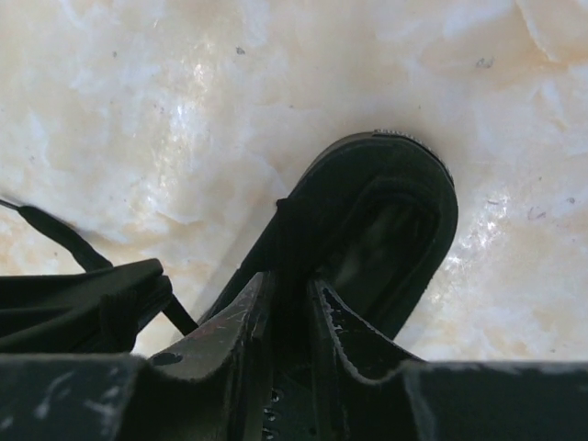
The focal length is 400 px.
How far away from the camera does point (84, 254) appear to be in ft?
0.760

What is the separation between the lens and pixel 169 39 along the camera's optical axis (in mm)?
182

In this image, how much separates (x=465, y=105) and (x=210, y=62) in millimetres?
112

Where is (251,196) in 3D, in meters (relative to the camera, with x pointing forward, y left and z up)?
(0.195, 0.021, 0.012)

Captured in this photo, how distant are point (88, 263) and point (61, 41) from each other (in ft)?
0.389

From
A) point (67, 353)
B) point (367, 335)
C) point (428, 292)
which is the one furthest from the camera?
point (428, 292)

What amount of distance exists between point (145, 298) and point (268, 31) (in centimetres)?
11.9

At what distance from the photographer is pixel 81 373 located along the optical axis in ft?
0.106

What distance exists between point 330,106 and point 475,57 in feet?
0.197

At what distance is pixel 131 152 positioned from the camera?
8.05 inches

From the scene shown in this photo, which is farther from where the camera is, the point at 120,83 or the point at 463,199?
the point at 120,83

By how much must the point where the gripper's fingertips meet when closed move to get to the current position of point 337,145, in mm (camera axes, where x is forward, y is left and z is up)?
(15, -20, 52)

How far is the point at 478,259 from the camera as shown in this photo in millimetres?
176

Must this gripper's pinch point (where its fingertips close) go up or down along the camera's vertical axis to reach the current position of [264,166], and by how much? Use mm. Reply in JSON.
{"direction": "up", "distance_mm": 47}

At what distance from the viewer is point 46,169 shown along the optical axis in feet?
0.727

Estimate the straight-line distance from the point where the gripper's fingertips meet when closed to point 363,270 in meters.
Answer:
0.028

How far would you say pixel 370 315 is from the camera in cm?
15.7

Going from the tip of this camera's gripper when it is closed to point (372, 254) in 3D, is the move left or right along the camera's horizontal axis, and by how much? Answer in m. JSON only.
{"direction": "right", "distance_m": 0.031}

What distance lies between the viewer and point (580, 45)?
143mm

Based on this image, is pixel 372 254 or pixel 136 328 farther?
pixel 372 254

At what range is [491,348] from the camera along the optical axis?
18.7cm

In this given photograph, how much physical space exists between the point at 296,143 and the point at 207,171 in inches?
1.88

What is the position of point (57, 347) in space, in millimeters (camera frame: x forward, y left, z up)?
(105, 63, -34)

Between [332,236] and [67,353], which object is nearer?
[67,353]

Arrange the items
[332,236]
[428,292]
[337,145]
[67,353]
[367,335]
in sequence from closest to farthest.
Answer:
[367,335], [67,353], [332,236], [337,145], [428,292]

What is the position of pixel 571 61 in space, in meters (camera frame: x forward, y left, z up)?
(0.145, -0.104, 0.059)

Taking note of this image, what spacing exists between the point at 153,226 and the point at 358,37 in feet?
0.456
